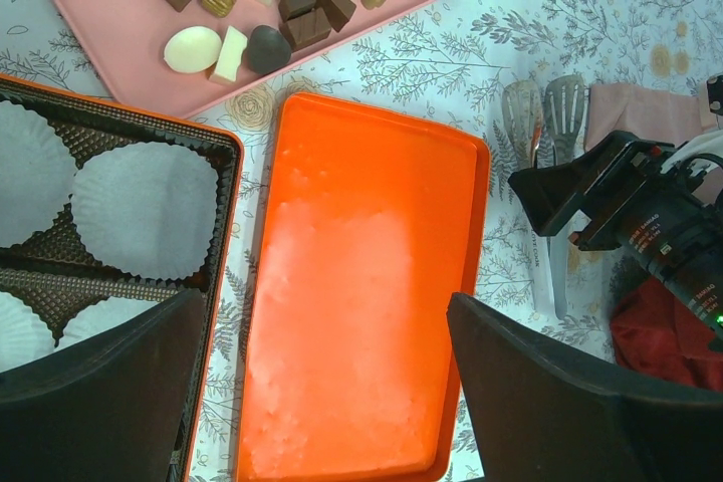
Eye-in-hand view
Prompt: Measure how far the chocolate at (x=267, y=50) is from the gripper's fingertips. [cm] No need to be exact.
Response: It measures 23 cm.

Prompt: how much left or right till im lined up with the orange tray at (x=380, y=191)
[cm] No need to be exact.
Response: Best guess: 4 cm to the right.

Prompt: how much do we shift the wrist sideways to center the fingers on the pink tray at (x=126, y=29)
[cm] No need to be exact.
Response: Maybe 14 cm to the left.

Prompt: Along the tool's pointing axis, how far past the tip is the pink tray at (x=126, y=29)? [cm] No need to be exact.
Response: I'd say 21 cm.

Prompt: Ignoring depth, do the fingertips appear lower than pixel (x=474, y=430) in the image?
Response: No.

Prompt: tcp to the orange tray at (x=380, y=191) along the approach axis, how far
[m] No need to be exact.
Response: About 0.19 m, forward only.

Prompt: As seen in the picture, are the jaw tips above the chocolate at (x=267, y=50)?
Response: No.

